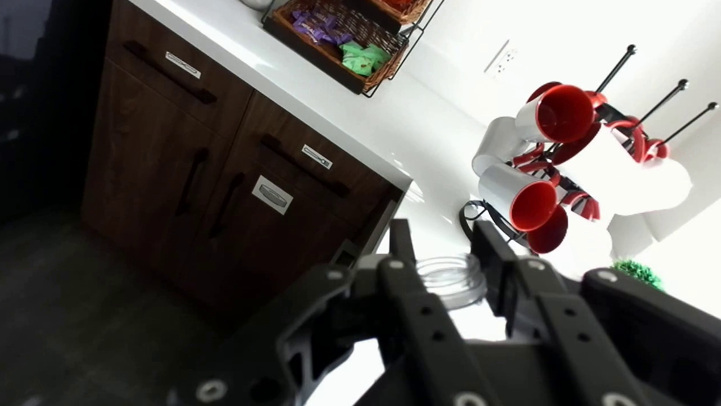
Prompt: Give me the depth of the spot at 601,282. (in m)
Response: 0.118

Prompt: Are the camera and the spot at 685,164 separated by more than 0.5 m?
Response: Yes

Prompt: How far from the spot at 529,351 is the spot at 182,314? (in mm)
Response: 1444

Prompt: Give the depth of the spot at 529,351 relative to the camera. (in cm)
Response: 9.4

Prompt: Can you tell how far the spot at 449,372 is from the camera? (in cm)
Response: 7.6

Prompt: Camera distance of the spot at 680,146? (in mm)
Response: 1194

